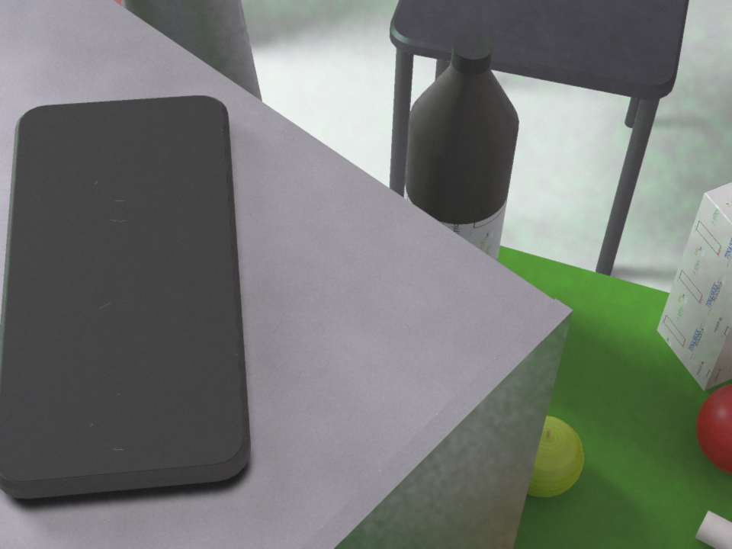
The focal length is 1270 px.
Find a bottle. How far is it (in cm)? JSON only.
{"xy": [463, 146], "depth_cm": 98.4}
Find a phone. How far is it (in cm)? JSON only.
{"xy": [121, 300], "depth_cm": 40.0}
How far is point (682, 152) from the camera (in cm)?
242.2
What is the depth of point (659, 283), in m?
2.227
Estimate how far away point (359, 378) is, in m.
0.394
